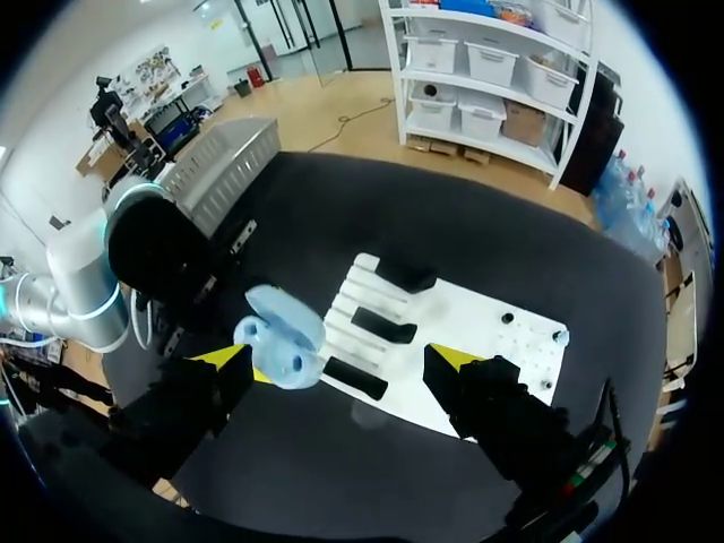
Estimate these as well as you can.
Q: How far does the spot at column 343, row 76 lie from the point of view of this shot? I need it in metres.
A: The depth is 2.458 metres.
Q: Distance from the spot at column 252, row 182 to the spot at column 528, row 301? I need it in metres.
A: It comes to 0.498 metres.
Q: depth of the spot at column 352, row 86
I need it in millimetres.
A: It's about 2216 millimetres away.
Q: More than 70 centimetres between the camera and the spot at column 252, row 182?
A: no
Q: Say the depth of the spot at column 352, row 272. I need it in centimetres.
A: The spot at column 352, row 272 sits about 28.9 centimetres away.
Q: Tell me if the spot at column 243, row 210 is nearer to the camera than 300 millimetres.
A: no
